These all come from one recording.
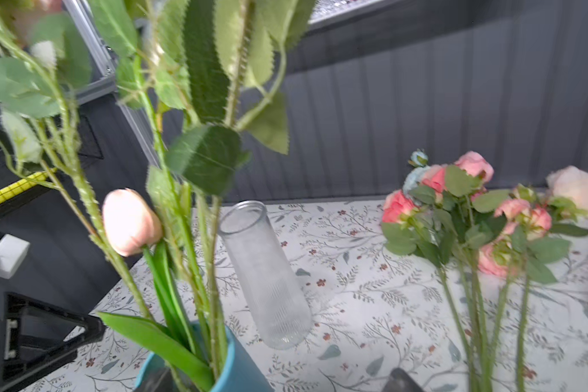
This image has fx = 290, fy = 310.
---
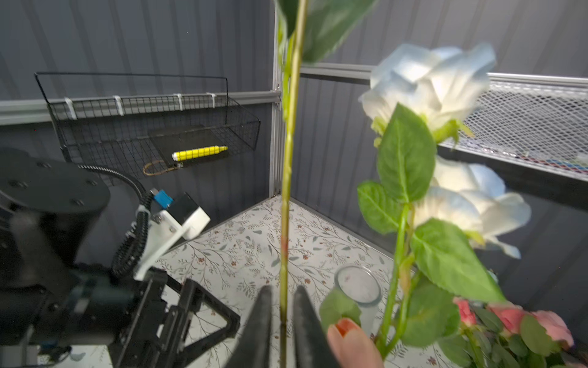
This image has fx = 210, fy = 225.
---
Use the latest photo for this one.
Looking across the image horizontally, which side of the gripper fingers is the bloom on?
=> Right.
